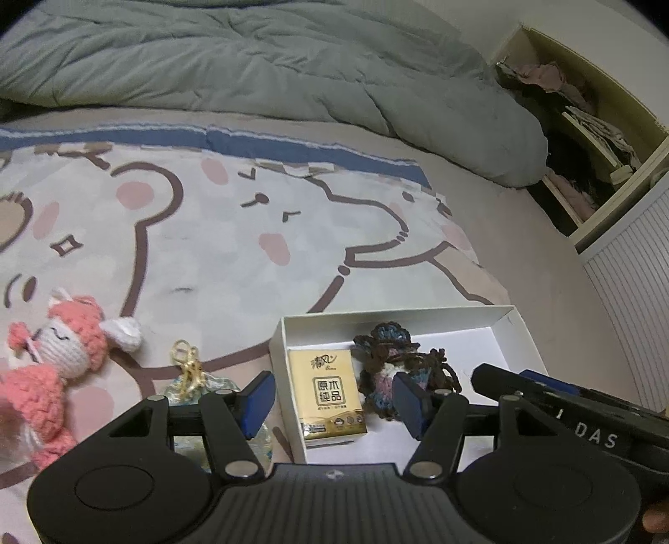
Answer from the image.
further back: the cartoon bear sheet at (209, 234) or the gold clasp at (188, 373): cartoon bear sheet
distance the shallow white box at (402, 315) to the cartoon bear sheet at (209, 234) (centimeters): 20.2
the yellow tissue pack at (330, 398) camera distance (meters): 0.227
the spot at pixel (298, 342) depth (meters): 0.251
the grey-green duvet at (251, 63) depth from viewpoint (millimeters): 424
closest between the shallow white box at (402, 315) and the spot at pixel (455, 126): shallow white box at (402, 315)
